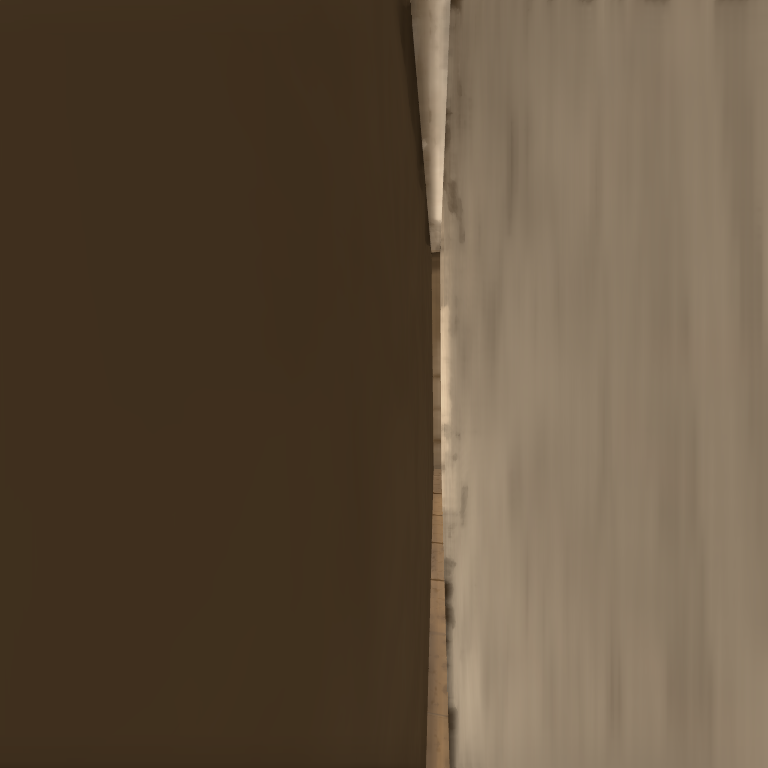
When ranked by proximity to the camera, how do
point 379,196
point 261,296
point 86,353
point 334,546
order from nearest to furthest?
point 86,353 < point 261,296 < point 334,546 < point 379,196

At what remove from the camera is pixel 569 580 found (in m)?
0.091

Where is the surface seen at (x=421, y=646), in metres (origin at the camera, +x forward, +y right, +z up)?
(1.037, 0.129, -0.902)

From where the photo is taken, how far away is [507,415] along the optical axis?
0.559 feet

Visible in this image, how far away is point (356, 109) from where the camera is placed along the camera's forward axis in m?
0.237

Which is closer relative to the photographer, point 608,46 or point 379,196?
point 608,46

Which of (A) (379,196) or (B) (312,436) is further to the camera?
(A) (379,196)

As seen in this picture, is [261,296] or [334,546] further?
[334,546]

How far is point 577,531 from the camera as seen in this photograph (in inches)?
3.36

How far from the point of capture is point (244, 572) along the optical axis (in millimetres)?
97

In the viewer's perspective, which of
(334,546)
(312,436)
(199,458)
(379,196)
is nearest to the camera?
(199,458)

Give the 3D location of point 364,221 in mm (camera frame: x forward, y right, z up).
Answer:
(261, -17, 140)

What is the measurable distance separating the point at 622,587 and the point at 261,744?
131mm

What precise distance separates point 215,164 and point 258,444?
0.280ft

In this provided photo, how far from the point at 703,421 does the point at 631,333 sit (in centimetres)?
2.3

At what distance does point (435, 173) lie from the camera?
1634 mm

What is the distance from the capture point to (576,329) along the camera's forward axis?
0.085 m

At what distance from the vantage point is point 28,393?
0.151ft

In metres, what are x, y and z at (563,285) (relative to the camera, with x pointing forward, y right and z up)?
(0.094, 0.056, 0.031)

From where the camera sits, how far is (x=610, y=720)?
7.0cm

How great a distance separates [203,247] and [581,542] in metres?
0.130

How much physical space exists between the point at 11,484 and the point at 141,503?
2.2cm

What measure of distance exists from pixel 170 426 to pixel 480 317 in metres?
0.256
